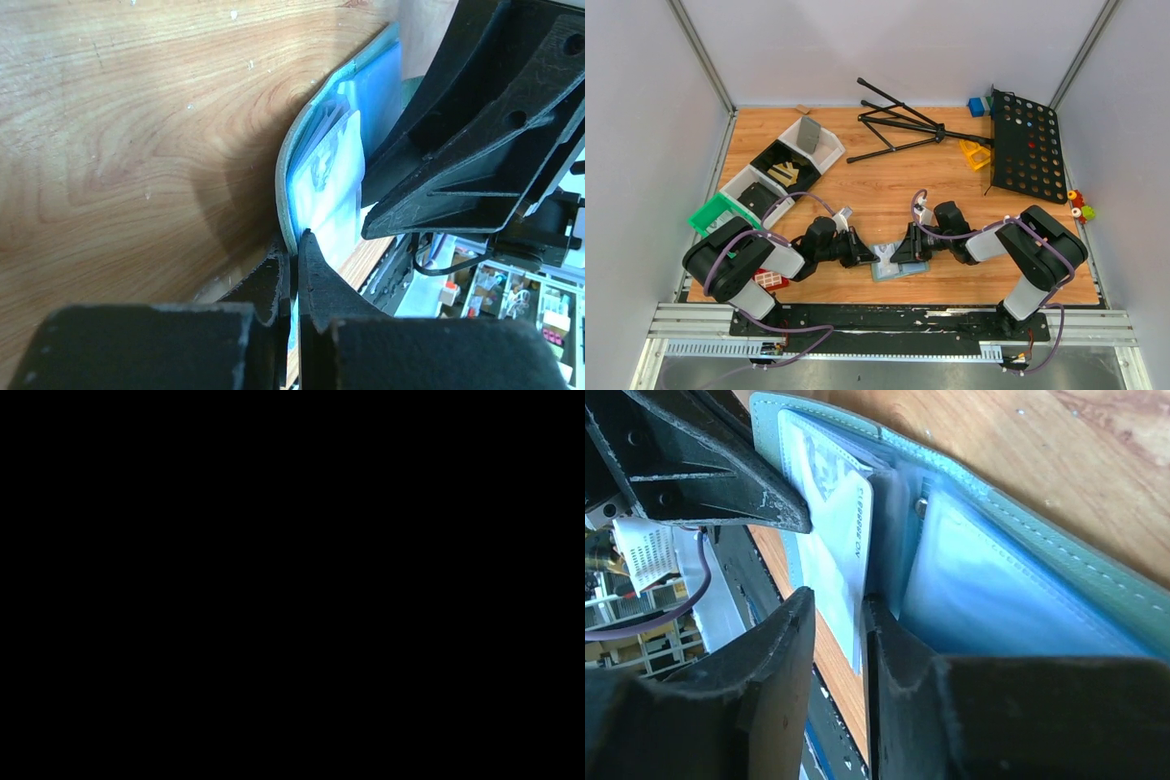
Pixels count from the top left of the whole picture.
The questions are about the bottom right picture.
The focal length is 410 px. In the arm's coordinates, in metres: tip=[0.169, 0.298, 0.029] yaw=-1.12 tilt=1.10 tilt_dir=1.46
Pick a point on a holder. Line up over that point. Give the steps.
Holder: pixel (1074, 598)
Going straight down, the gripper lands at: (842, 595)
Offset right in the image: about 0.077 m
Offset up in the image: about 0.033 m
Image right, in the arm's axes = (cos(yaw), sin(yaw)) = (cos(-1.12), sin(-1.12)) = (0.436, -0.900)
Image up, in the arm's axes = (-sin(yaw), cos(yaw)) = (0.900, 0.436)
Move = offset right * image right + offset up * image up = 0.077 * (0.436, -0.900) + 0.033 * (0.900, 0.436) = (0.063, -0.055) m
Goal = tip + move = (0.169, 0.298) + (0.063, -0.055) = (0.232, 0.243) m
Distance to move = sqrt(0.063^2 + (-0.055)^2) = 0.084 m
Lined up before moving (within 0.02 m)? 0.084 >= 0.02, so no
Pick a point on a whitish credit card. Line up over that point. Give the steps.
Whitish credit card: pixel (840, 534)
Going straight down, the gripper lands at: (842, 595)
Offset right in the image: about 0.001 m
Offset up in the image: about 0.024 m
Image right, in the arm's axes = (cos(yaw), sin(yaw)) = (cos(-1.12), sin(-1.12)) = (0.436, -0.900)
Image up, in the arm's axes = (-sin(yaw), cos(yaw)) = (0.900, 0.436)
Move = offset right * image right + offset up * image up = 0.001 * (0.436, -0.900) + 0.024 * (0.900, 0.436) = (0.022, 0.010) m
Goal = tip + move = (0.169, 0.298) + (0.022, 0.010) = (0.191, 0.308) m
Distance to move = sqrt(0.022^2 + 0.010^2) = 0.024 m
Lined up before moving (within 0.02 m)? 0.024 >= 0.02, so no
